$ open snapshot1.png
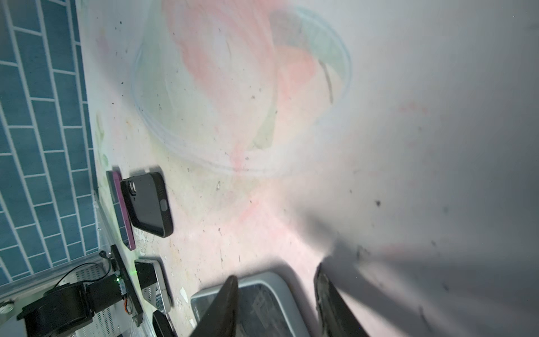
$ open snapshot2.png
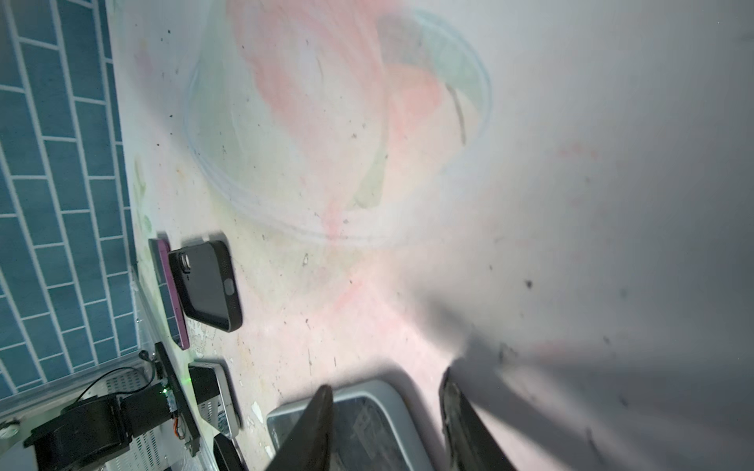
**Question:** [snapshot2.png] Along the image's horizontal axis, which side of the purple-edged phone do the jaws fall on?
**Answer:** Right.

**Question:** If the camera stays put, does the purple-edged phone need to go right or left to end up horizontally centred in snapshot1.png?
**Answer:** Right.

